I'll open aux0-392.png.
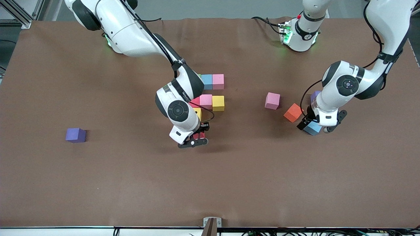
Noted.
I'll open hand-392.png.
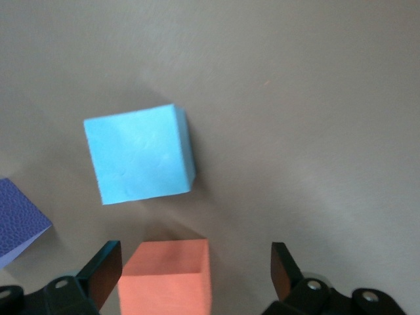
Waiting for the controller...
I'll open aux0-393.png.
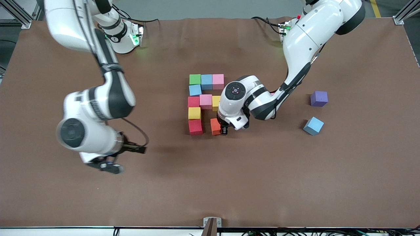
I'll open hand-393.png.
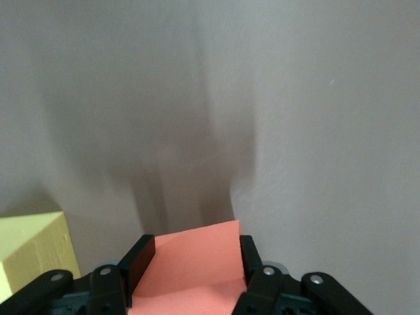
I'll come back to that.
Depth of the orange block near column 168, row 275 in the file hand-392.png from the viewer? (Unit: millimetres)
Depth: 180 mm.
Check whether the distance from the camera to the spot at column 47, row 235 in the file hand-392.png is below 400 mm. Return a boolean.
true
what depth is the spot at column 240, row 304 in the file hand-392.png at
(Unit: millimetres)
It's about 247 mm away.
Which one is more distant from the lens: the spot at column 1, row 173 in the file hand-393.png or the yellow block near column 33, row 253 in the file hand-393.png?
Probably the spot at column 1, row 173 in the file hand-393.png.
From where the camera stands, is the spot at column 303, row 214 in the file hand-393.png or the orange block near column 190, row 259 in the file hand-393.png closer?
I'd say the orange block near column 190, row 259 in the file hand-393.png.
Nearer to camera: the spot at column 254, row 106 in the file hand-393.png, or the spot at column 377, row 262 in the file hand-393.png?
Going with the spot at column 254, row 106 in the file hand-393.png.
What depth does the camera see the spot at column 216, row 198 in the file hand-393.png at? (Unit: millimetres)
Maybe 193 mm.
